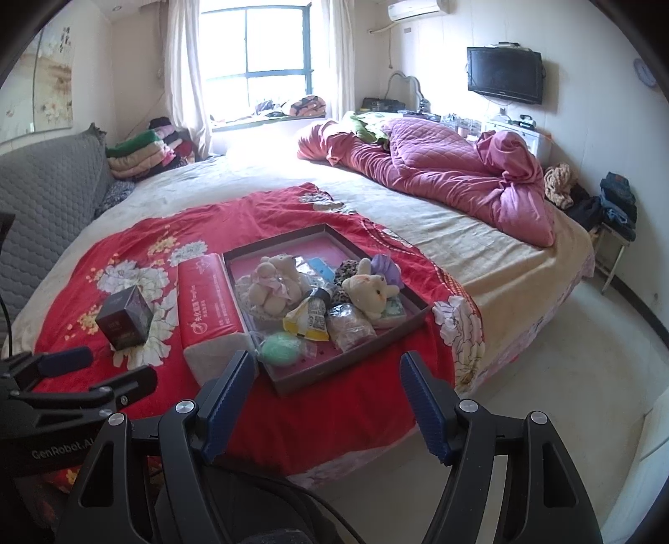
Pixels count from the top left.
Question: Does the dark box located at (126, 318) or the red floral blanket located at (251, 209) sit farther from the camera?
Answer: the red floral blanket

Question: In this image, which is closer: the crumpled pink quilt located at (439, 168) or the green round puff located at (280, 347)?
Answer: the green round puff

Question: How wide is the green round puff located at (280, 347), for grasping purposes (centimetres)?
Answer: 4.8 centimetres

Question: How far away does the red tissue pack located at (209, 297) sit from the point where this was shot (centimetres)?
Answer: 28.4 centimetres

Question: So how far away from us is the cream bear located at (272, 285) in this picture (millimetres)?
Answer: 314 millimetres

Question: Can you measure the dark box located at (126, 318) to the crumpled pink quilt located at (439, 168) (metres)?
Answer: 0.948 metres

